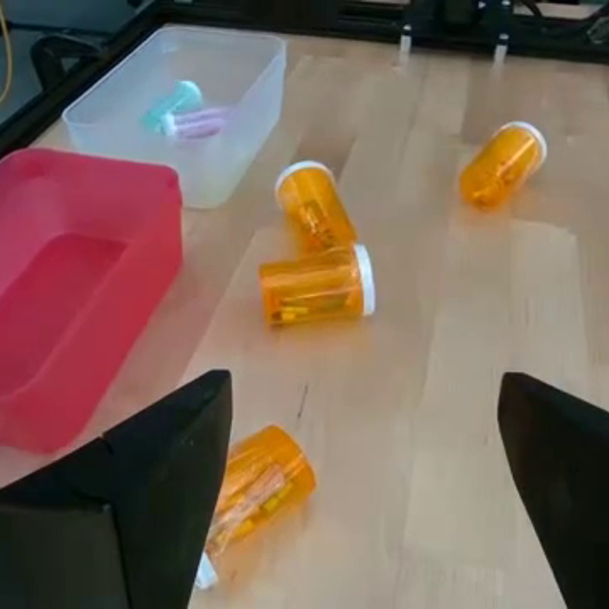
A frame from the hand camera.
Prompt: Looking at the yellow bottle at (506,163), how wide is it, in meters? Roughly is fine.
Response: 0.04 m

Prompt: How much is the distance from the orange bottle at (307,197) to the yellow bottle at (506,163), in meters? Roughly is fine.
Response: 0.17 m

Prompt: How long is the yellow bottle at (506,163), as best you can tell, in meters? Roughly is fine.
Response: 0.08 m

